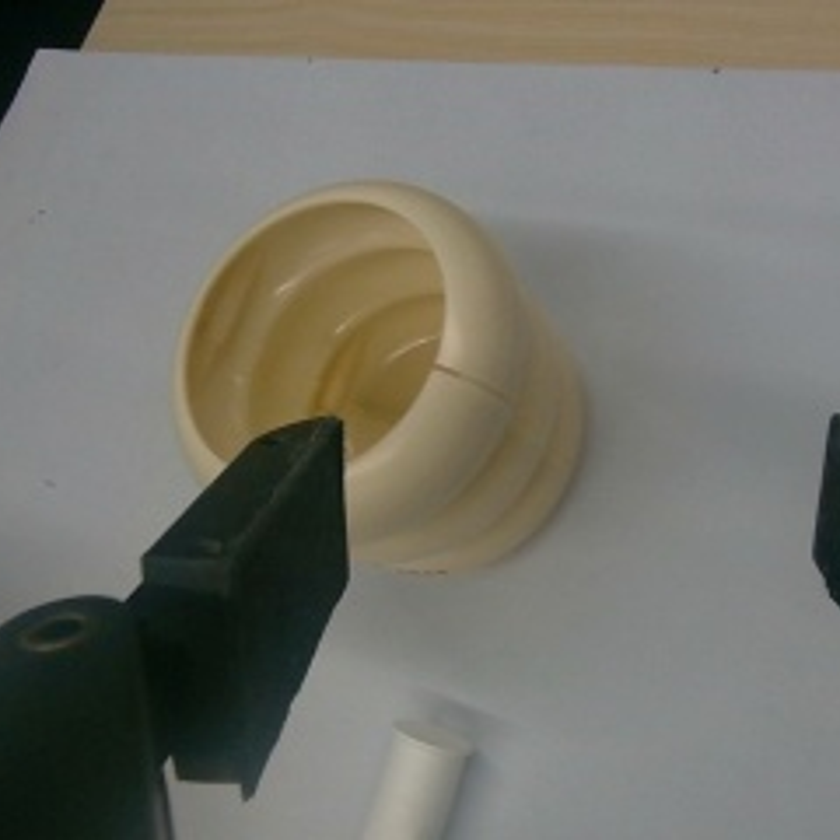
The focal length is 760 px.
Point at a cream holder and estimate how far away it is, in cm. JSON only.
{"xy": [365, 320], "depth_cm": 24.7}
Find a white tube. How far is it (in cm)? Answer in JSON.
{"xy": [421, 764], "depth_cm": 22.7}
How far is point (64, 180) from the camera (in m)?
0.403
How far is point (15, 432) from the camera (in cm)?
35.6
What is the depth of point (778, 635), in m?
0.229
